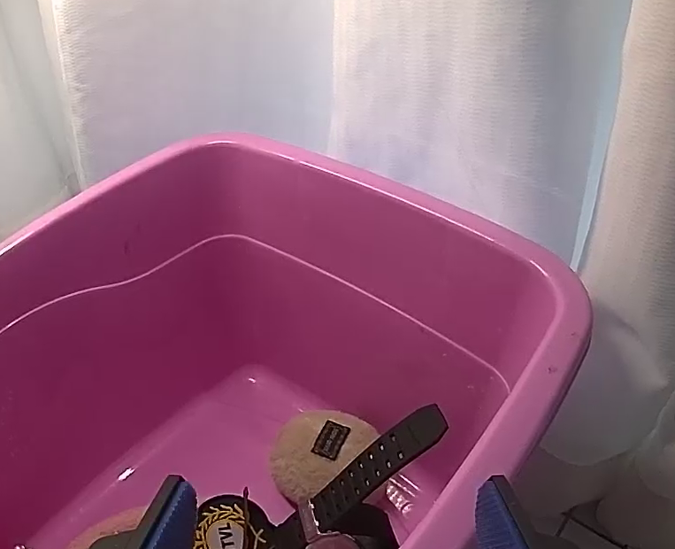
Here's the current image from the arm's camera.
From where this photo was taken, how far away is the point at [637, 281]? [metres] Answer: 0.20 metres
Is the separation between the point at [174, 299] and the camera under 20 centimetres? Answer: no
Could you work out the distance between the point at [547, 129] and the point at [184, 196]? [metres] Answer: 0.21 metres
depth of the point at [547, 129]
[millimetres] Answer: 198 millimetres
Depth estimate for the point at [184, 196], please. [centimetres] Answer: 31 centimetres
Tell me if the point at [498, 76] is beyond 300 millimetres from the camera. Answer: no
